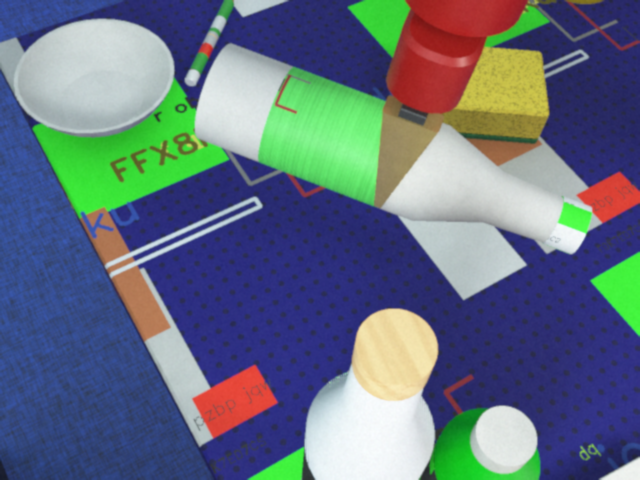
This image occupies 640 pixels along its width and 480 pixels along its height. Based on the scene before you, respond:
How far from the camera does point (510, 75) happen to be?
0.625 metres

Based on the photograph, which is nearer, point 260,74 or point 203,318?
point 260,74

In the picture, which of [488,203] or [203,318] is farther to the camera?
[203,318]

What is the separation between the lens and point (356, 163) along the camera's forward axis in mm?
427

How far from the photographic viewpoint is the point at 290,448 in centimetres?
48.9

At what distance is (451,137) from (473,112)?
0.187 meters

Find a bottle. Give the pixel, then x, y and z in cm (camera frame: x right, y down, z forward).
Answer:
(375, 406), at (2.1, 6.4, 29.2)

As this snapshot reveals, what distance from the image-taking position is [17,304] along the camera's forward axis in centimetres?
140.7

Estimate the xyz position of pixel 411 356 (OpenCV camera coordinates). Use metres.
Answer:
(0.033, 0.042, 0.276)

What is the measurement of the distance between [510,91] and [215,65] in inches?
11.11

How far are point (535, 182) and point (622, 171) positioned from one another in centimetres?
7.5

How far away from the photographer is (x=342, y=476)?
337mm

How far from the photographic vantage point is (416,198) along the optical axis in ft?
1.408

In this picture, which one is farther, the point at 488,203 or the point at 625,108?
the point at 625,108

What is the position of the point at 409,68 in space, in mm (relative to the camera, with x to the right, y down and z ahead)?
(40, -76, 338)

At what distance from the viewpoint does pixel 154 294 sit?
1.783 ft

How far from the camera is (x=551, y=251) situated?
579mm

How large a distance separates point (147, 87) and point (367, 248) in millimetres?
234
